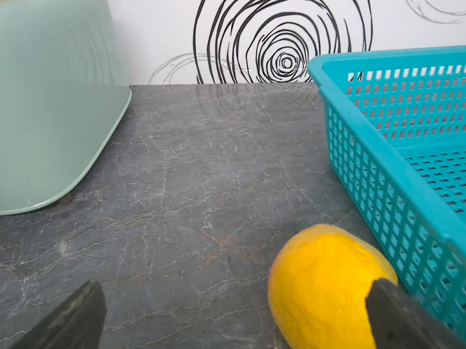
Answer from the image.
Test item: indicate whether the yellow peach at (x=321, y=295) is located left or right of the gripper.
Right, no doubt.
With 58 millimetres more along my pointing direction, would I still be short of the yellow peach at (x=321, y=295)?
no
